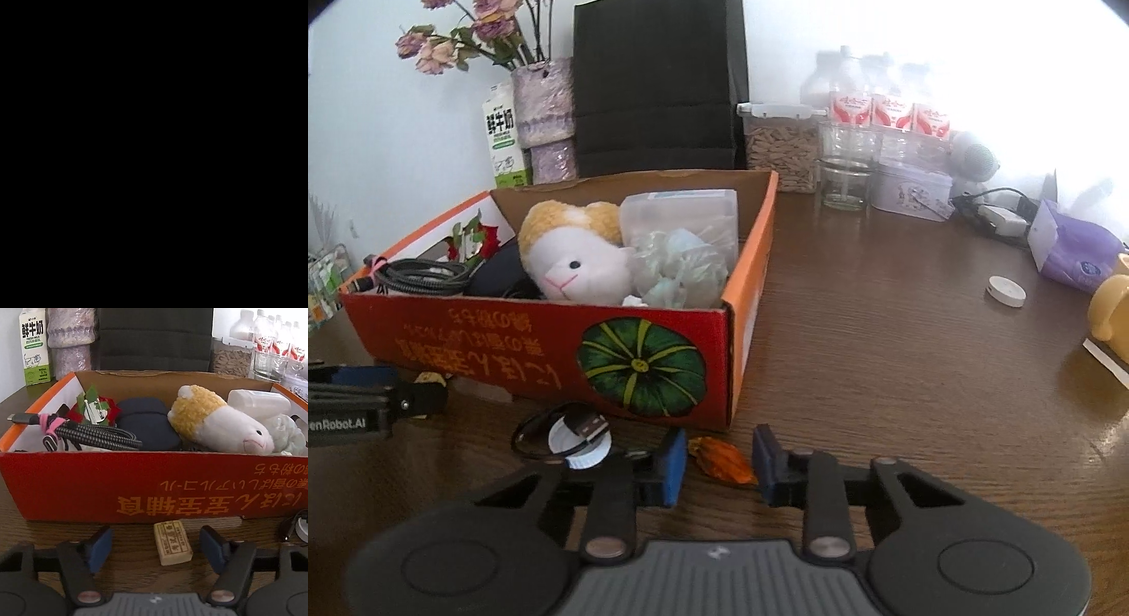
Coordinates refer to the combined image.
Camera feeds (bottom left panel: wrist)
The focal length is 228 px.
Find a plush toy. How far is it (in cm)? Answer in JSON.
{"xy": [216, 422], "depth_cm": 21.8}
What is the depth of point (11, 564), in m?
0.075
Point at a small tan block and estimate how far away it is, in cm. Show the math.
Location: (172, 546)
Edge pixels: (156, 546), (187, 538)
Apparent size = √((187 - 156)² + (546 - 538)²) = 32 px
Physical size ≈ 2.3 cm
Depth = focal length · physical size / apparent size = 228 · 2.3 / 32 = 16.4 cm
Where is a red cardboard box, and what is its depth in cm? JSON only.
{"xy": [128, 490], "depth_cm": 15.2}
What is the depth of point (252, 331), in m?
0.490
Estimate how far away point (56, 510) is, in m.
0.165
